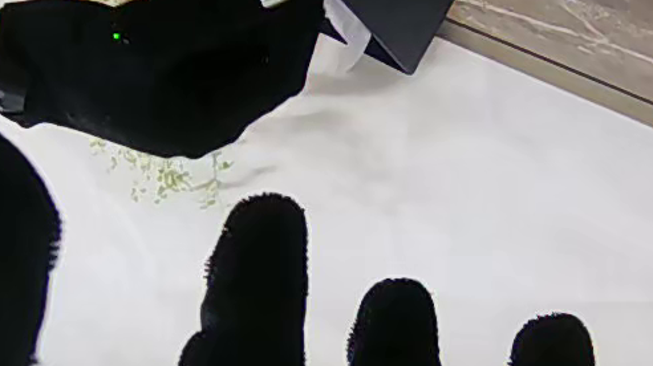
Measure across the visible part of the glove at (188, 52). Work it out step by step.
Actual size ≈ 13.0 cm
Opposite edges: (25, 99), (321, 14)
Size in pixels = sqrt((321 - 25)^2 + (99 - 14)^2) = 308 px
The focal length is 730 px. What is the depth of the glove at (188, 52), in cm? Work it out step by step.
Depth = focal length * actual size / size in pixels = 730 * 13.0 / 308 = 30.8 cm
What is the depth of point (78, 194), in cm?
80.4
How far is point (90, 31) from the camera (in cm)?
29.1
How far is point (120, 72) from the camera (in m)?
0.29
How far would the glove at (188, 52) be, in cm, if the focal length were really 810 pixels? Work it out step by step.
Depth = focal length * actual size / size in pixels = 810 * 13.0 / 308 = 34.2 cm
